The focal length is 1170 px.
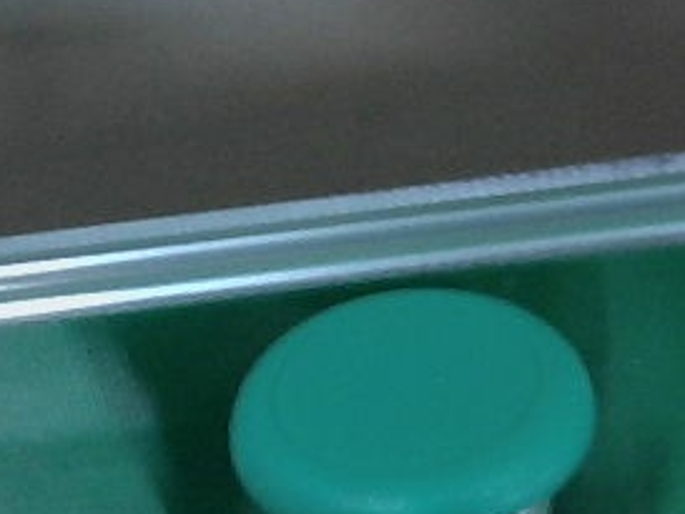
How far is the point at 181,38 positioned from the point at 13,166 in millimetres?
39

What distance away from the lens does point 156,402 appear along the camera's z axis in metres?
0.153

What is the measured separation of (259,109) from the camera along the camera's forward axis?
206 mm

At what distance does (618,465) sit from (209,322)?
0.059m

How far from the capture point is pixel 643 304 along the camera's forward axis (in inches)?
5.75

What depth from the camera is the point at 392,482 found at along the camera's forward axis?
0.137 metres

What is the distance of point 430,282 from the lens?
0.149 meters

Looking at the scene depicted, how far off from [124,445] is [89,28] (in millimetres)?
79

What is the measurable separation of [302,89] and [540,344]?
0.256ft

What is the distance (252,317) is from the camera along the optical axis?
14.7cm

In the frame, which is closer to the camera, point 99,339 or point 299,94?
point 99,339

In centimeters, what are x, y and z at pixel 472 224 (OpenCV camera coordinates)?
(1.7, -0.4, 15.1)

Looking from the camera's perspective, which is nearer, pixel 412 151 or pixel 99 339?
pixel 99 339

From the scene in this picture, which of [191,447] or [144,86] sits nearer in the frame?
[191,447]

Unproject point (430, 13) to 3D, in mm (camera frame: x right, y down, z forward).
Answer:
(15, -41, 199)

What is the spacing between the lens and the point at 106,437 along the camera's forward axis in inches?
6.13

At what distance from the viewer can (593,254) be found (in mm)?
144

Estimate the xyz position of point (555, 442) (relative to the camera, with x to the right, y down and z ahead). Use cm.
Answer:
(2.6, 2.2, 13.9)

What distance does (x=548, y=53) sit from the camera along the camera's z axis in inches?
7.92

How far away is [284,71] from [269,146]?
0.014m
